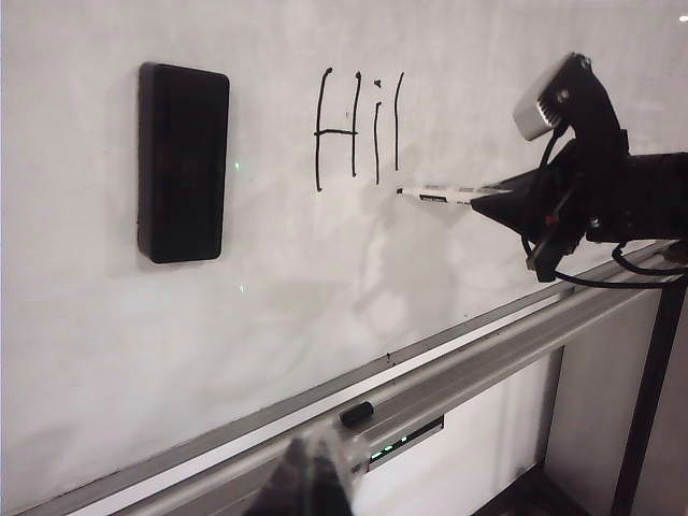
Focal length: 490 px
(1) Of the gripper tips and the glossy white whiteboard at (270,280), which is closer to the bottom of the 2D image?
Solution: The gripper tips.
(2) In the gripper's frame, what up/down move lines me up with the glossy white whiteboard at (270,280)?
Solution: Down 0.135 m.
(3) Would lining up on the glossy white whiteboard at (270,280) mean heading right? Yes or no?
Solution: No.
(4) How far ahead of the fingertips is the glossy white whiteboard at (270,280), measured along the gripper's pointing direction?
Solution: 0.286 m.
